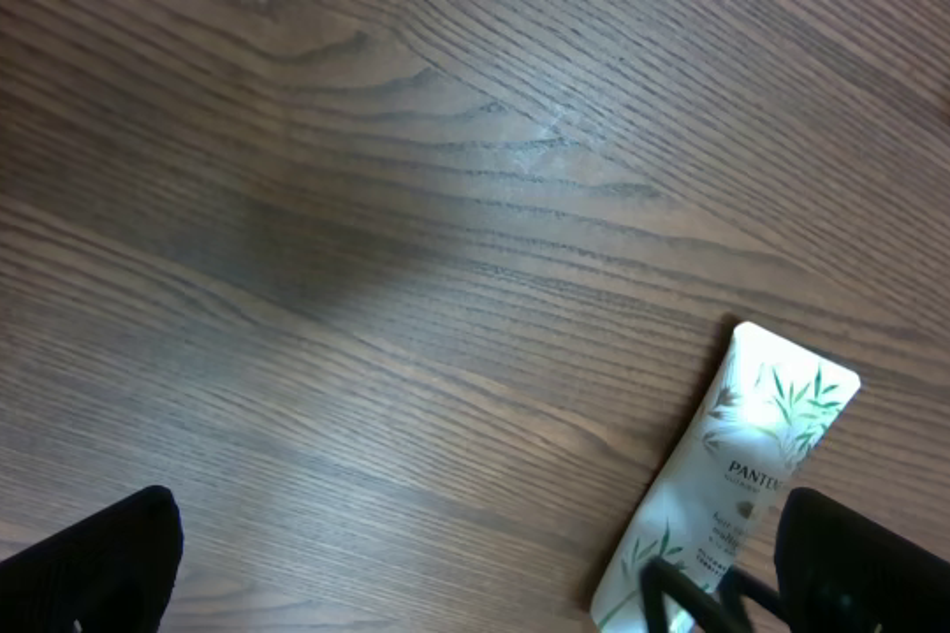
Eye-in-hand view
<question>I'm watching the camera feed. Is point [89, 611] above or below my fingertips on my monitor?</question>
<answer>below</answer>
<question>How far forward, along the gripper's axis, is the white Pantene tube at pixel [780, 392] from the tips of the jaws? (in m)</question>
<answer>~0.184m</answer>
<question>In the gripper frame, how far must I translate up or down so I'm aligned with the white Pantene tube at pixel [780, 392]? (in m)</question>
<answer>0.097m down</answer>
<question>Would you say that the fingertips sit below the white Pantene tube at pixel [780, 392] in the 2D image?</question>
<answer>yes</answer>
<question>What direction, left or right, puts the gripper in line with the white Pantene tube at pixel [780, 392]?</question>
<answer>right</answer>
